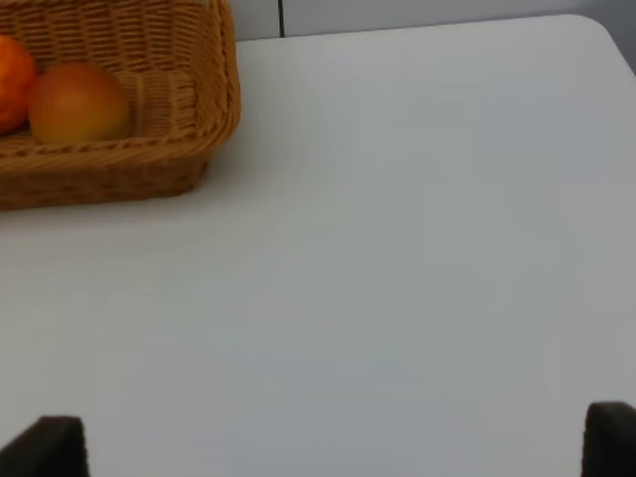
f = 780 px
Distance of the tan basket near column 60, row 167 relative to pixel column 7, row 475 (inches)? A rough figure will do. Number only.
16
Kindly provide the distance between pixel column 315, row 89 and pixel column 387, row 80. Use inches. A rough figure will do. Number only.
2
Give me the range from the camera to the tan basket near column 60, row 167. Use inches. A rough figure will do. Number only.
19
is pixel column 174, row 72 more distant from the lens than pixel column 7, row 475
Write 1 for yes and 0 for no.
1
